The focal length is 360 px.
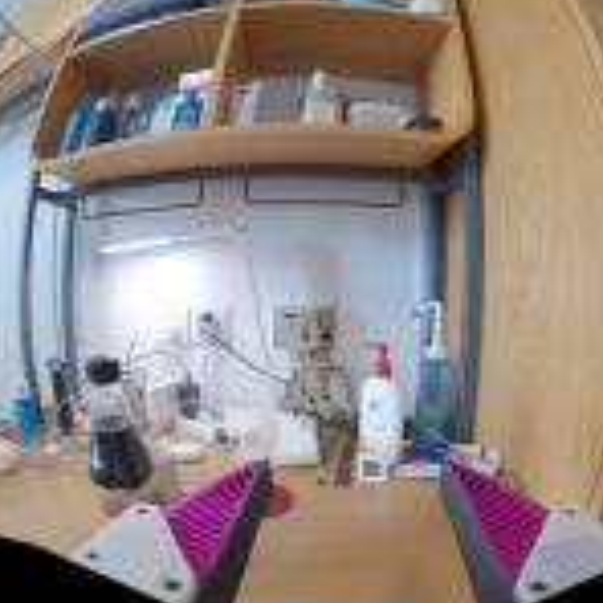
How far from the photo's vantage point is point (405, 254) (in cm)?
76.6

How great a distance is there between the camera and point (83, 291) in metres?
0.774

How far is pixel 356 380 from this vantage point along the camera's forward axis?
77.5 cm

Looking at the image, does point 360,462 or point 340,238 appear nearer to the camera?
point 360,462

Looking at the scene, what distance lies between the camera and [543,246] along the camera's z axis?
0.370 meters

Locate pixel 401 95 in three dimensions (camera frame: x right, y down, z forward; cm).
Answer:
(22.3, -50.7, 73.8)

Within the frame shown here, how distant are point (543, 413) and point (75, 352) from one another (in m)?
0.970

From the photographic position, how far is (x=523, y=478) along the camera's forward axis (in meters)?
0.381

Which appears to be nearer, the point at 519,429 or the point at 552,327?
the point at 552,327

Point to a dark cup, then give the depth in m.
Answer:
(116, 454), 0.226 m

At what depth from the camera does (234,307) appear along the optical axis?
0.771 m

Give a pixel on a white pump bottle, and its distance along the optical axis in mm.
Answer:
(380, 409), 525 mm

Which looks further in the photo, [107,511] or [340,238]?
[340,238]

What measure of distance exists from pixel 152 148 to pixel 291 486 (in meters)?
0.575

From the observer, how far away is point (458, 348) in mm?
626

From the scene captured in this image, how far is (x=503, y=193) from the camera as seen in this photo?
46.7 centimetres

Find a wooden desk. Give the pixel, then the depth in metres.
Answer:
(352,572), 0.292 metres

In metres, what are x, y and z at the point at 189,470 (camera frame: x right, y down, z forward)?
(-0.193, 0.271, 0.518)

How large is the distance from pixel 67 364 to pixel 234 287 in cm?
41.2

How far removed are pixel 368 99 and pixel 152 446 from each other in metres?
0.837
